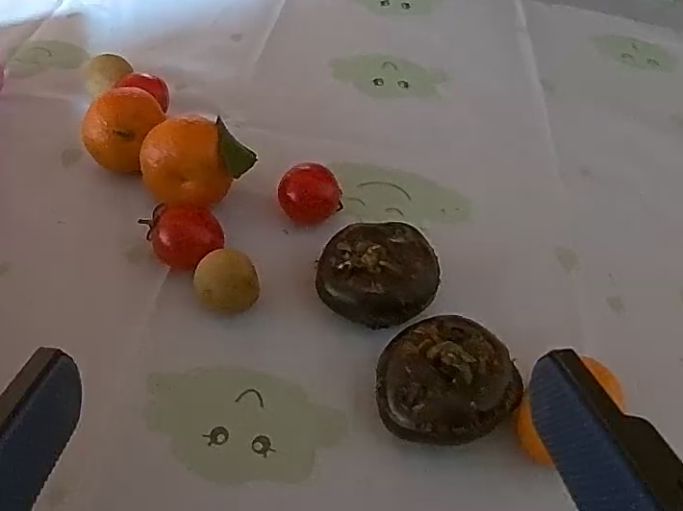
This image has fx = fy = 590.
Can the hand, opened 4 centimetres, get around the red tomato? Yes.
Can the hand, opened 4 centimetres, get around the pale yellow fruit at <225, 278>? Yes.
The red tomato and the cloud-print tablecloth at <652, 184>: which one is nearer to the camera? red tomato
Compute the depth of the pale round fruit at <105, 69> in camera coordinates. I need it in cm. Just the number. 29.9
